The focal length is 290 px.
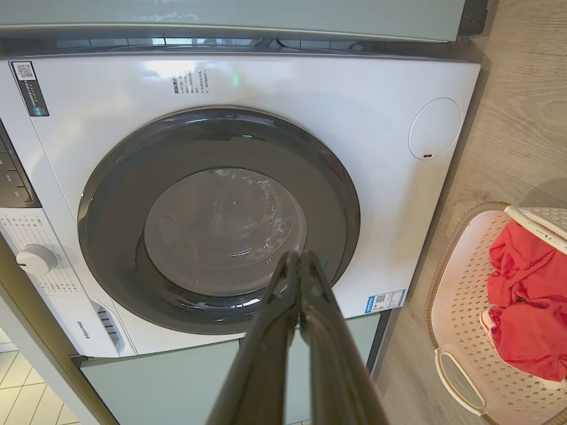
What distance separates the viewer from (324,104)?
473mm

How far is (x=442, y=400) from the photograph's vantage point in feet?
2.32

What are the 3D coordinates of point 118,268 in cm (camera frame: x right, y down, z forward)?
(-28.9, 9.9, 51.9)

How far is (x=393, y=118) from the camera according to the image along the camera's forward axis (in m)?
0.51

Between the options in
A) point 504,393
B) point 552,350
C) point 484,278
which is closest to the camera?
point 552,350

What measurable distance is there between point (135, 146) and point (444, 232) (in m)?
0.64

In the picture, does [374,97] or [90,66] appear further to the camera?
[374,97]

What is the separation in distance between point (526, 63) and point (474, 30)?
4.07 inches

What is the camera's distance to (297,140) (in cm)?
45.1

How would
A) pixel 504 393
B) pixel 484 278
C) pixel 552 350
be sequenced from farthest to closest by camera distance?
pixel 484 278
pixel 504 393
pixel 552 350

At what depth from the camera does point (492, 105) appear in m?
0.51

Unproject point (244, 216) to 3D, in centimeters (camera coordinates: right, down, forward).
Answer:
(-7.6, 0.9, 57.0)

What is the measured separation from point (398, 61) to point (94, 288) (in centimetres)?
68.6

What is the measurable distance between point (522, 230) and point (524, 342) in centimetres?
17.3

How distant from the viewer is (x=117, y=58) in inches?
15.63

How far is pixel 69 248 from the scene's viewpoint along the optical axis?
518 mm

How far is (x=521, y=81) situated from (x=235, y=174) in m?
0.50

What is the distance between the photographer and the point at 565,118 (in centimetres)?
39.1

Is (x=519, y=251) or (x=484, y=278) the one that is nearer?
(x=519, y=251)

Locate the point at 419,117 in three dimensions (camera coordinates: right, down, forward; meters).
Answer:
(0.245, -0.173, 0.516)

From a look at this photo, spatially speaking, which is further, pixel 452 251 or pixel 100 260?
pixel 100 260

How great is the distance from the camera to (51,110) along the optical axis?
16.25 inches

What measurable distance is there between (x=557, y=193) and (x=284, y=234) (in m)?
0.46
